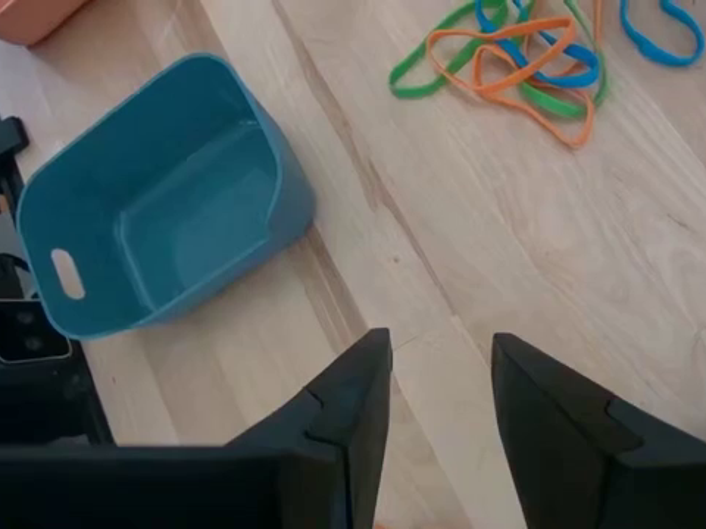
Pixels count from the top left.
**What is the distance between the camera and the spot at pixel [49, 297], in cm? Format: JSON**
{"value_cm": 27.1}

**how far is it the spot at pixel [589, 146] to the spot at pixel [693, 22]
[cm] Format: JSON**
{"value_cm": 7.7}

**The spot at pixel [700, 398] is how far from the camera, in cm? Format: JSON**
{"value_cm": 20.2}

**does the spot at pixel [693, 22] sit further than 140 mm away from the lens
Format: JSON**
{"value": true}

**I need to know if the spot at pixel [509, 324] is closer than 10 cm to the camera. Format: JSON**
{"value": false}

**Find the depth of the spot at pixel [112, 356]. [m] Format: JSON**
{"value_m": 0.326}

